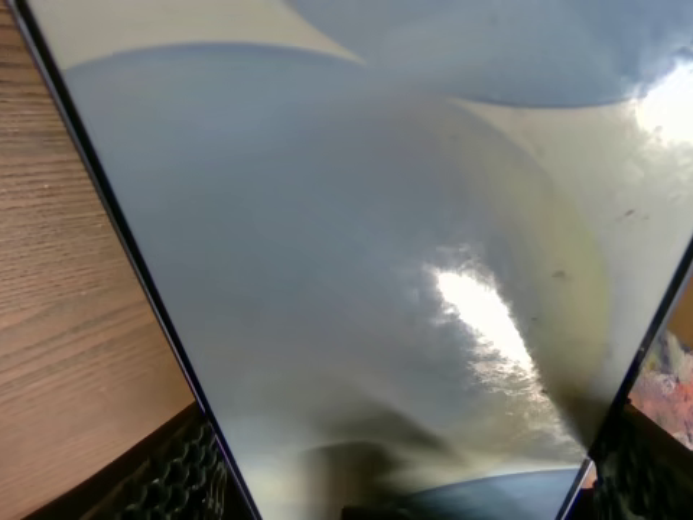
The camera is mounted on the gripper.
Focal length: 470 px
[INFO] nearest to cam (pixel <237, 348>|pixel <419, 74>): Pixel <419, 74>
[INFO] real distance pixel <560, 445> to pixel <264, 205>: 2.9in
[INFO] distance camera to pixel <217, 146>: 2.5in
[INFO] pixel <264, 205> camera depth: 2.7in
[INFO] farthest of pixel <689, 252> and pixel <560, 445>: Pixel <560, 445>
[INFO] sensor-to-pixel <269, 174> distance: 2.6in
